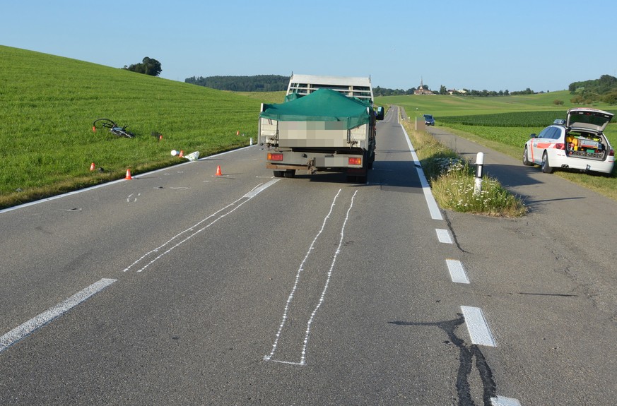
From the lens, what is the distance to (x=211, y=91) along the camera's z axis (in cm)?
7969

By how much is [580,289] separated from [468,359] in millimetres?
2609

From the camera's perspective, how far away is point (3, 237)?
26.0 ft

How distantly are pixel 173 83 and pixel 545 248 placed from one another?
7314 centimetres

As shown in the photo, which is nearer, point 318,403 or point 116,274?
point 318,403

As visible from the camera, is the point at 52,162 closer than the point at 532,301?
No

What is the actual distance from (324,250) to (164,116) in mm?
31336

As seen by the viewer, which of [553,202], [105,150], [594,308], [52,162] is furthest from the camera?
[105,150]

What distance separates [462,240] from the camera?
8703mm

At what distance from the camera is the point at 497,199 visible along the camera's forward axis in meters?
11.1

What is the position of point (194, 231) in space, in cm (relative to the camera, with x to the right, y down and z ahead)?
(-153, 39, 848)

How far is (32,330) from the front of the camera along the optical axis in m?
4.72

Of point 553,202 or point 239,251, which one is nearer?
point 239,251

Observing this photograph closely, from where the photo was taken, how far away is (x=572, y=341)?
5.00m

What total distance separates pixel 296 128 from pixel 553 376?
390 inches

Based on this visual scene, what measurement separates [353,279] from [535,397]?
8.93ft

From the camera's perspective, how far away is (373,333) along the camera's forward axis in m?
4.95

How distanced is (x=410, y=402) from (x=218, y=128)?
104 feet

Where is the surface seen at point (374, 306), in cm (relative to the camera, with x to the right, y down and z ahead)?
(58, 92, 560)

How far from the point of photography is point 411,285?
20.7ft

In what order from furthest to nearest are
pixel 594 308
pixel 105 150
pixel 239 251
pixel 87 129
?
pixel 87 129 > pixel 105 150 > pixel 239 251 > pixel 594 308

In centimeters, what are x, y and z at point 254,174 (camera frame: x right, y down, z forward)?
(-136, -73, 1580)

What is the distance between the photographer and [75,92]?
42.2 meters
